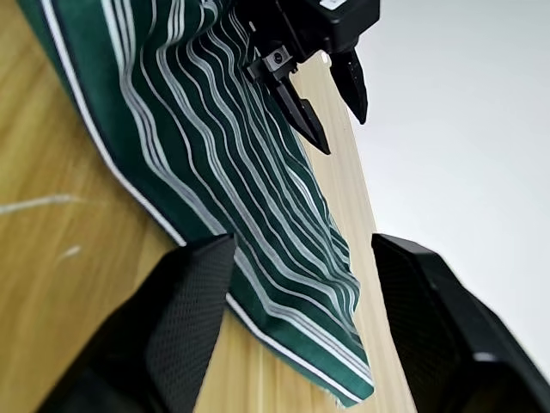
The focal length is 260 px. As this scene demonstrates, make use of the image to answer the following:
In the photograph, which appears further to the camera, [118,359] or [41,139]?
[41,139]

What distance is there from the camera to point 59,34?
121 millimetres

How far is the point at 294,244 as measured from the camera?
0.846ft

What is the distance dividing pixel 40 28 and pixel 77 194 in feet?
0.265

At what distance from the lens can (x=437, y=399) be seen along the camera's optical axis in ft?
0.200

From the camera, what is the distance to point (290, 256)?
0.242 m

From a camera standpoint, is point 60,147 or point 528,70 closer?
point 60,147

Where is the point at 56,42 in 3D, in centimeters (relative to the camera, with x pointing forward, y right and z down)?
(12.4, -10.8, -8.6)

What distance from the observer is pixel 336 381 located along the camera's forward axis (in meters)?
0.204

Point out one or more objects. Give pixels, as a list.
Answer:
- T-shirt (216,146)

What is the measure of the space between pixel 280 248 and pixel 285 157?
13.2 cm

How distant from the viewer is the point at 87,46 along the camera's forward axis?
12.9cm

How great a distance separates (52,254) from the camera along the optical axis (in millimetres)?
114

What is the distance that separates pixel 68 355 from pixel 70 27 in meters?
0.148

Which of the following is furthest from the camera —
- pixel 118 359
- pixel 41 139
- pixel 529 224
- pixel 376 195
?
pixel 376 195

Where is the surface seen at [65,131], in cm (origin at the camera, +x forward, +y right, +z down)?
(13.5, -11.1, -4.6)

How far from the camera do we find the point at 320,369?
19.7 centimetres

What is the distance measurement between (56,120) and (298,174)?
251 millimetres
